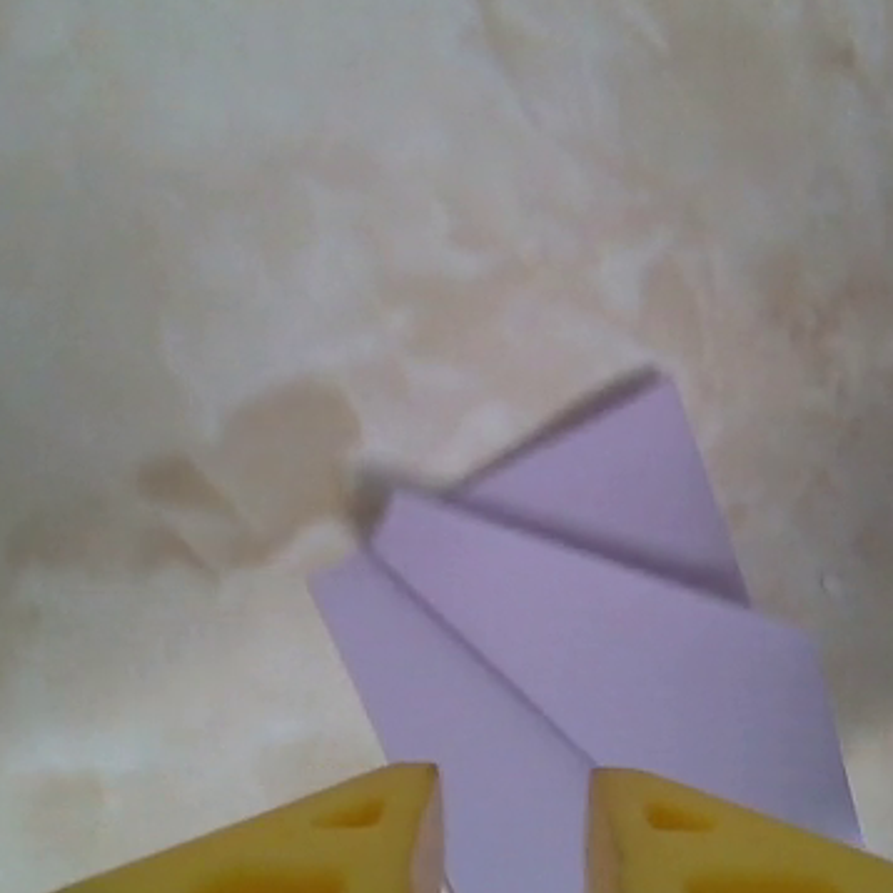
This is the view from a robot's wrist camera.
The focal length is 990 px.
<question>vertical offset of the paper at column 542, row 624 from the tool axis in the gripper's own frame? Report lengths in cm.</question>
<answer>4.3 down</answer>
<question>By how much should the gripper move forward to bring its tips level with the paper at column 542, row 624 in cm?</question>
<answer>9.0</answer>
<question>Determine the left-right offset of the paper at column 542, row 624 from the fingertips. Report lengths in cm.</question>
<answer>0.5 to the right</answer>
